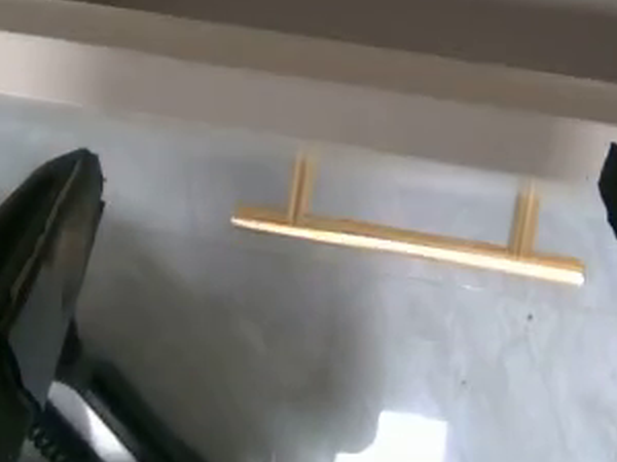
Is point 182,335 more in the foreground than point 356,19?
no
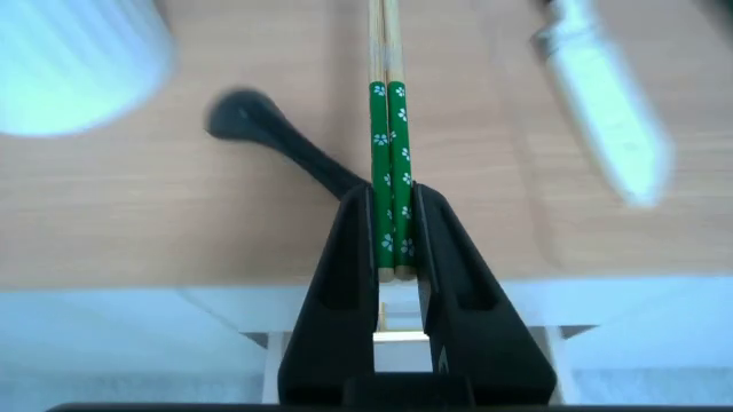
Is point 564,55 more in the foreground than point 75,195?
no
